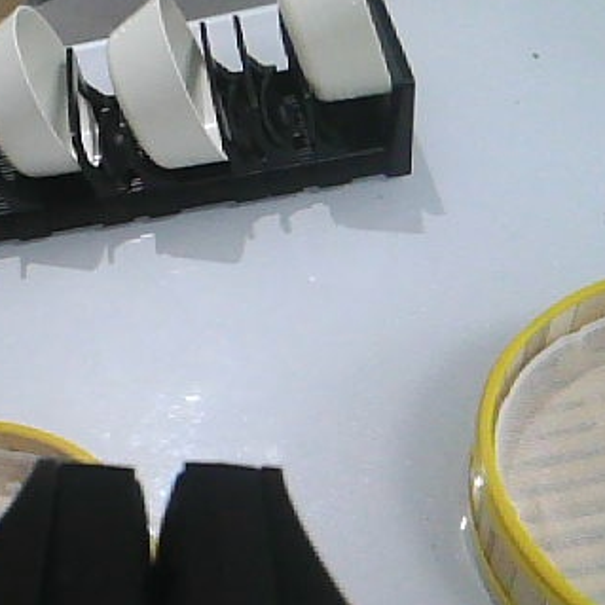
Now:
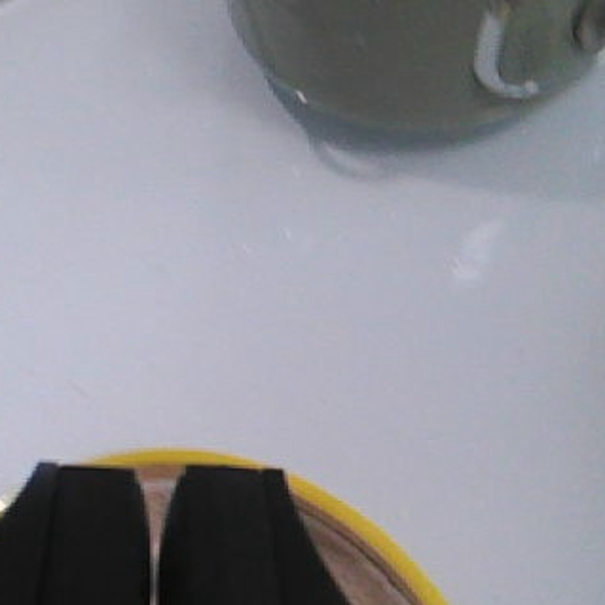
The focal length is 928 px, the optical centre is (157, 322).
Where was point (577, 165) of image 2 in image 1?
out of view
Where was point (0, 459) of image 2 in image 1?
[524, 255]
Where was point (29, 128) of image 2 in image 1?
[580, 29]
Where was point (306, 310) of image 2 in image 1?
out of view
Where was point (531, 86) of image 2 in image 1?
out of view
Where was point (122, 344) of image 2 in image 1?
out of view
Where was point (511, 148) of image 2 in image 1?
out of view
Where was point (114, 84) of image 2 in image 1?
out of view
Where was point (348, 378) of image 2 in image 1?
out of view
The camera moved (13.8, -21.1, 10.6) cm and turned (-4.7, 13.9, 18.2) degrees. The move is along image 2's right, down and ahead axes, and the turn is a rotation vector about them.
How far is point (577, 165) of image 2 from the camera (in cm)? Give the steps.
Match in image 1: out of view, so can't triangulate
Depth by eye ≈ 53.9 cm
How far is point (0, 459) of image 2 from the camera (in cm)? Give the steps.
Match in image 1: (524, 255)
Lens distortion: small
Corrected for the turn = (524, 255) rotated by (4.7, -13.9, -18.2) degrees = (240, 113)
Shift in y = 113 - 459 = -346 px
Pixels from centre = 113 - 322 = -209 px
Depth = (focal length · move down - pixels from centre · move ahead) / shift = (928 · (-21.1) - (-209) · 10.6) / (-346) = (-19580.8 - (-2215.4)) / (-346) = -17365.4 / (-346) = 50.2 cm
